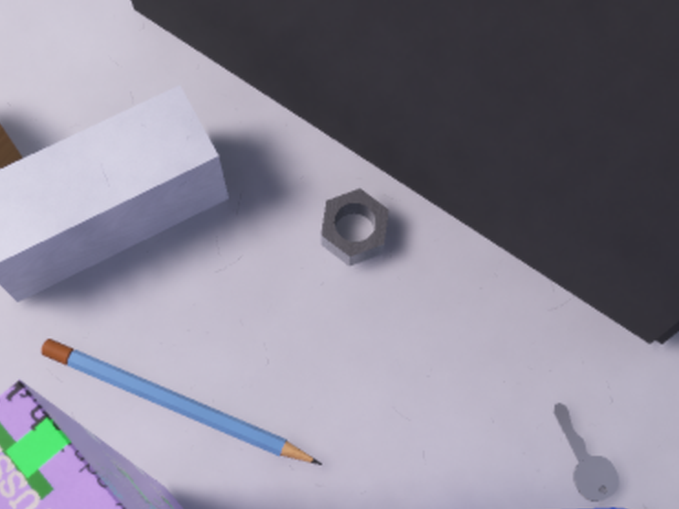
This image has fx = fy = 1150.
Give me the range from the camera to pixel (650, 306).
~540 millimeters
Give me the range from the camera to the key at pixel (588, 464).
~561 millimeters
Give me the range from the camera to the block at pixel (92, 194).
~539 millimeters
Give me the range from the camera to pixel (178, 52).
~626 millimeters
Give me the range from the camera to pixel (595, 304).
~581 millimeters
